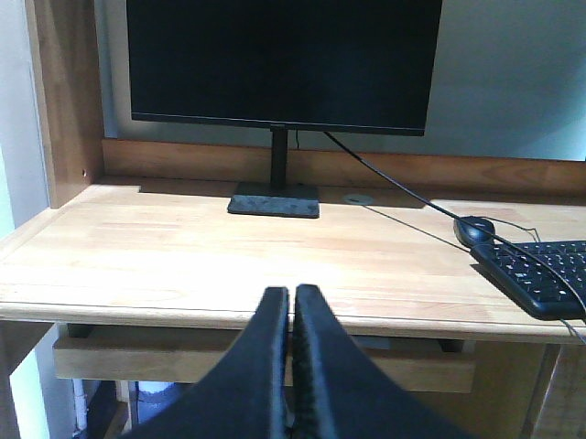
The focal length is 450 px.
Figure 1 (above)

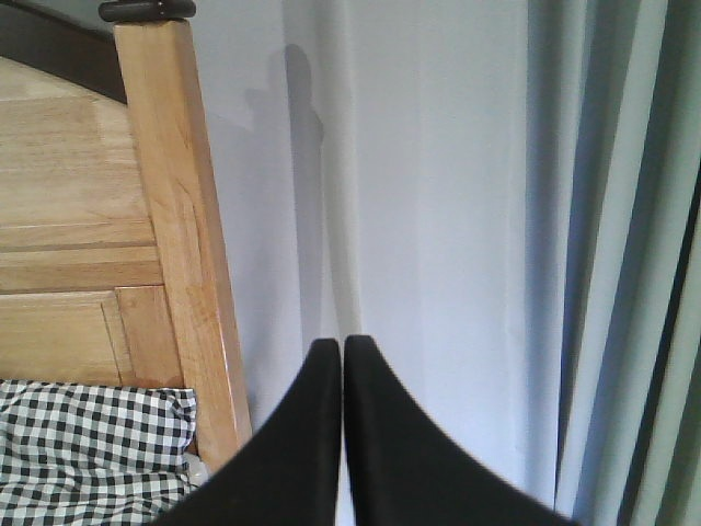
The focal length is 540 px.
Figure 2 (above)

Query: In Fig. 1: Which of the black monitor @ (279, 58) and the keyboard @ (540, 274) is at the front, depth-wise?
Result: The keyboard sits closer.
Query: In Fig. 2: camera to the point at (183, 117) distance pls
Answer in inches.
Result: Estimated at 23.0 inches.
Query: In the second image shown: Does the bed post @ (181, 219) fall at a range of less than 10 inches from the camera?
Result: no
